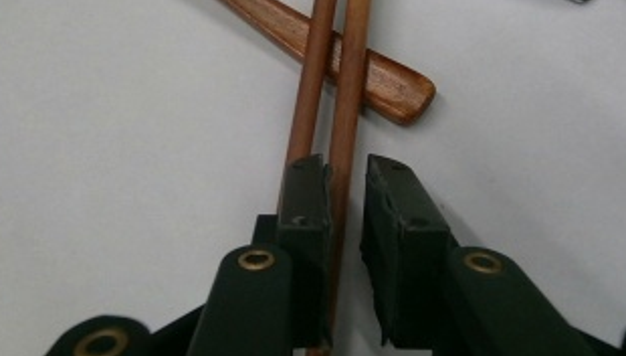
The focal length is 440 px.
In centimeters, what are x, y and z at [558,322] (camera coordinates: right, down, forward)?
(3.1, 1.8, 5.6)

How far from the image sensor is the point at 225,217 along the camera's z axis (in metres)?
0.119

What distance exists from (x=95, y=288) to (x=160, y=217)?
24 mm

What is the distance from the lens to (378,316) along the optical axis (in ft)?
0.338

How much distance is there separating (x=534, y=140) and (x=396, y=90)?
1.54 inches

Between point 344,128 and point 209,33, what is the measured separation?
2.74 inches

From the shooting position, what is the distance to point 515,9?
0.448 ft

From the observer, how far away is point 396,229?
7.3 centimetres

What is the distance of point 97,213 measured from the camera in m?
0.123

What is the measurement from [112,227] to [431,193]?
3.46 inches

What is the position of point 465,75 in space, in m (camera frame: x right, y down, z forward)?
(0.045, -0.030, 0.129)

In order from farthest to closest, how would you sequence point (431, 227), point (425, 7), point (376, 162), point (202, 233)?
point (425, 7), point (202, 233), point (376, 162), point (431, 227)

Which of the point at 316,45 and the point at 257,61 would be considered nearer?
the point at 316,45

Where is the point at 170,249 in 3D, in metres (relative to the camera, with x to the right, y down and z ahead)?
(-0.038, 0.019, 0.117)

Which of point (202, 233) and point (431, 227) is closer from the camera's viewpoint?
point (431, 227)

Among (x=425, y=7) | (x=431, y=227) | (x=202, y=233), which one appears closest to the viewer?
(x=431, y=227)

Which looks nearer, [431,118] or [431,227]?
[431,227]

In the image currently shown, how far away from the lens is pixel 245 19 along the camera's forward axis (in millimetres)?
139

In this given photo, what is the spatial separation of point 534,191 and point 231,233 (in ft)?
0.261

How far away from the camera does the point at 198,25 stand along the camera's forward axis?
146 millimetres

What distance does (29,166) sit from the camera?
13.2 cm

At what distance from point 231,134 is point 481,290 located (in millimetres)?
86

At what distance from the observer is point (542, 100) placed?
0.406 feet
